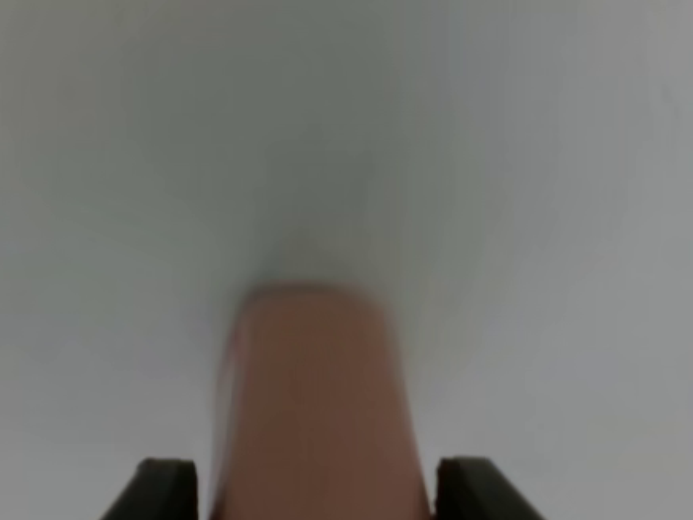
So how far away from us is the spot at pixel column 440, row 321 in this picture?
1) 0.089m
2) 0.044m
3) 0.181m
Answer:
3
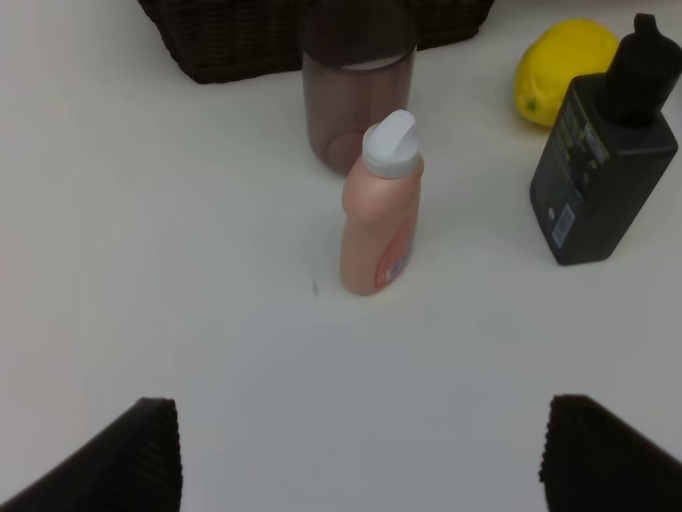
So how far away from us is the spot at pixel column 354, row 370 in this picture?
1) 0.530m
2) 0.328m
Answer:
2
